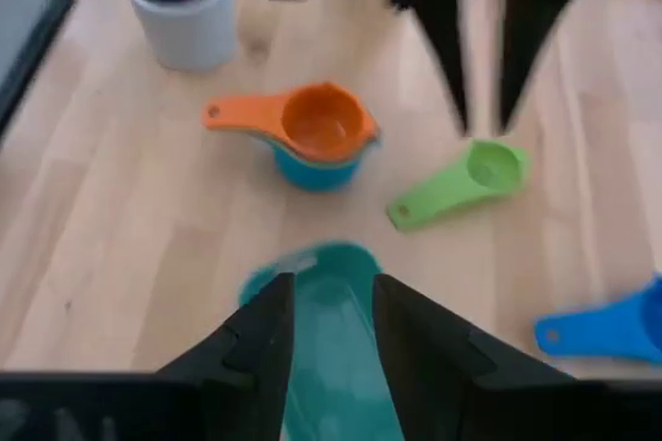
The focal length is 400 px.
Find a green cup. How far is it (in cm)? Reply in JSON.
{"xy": [462, 184], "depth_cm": 34.6}
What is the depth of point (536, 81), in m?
0.42
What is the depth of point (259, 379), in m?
0.05
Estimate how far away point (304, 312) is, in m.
0.32
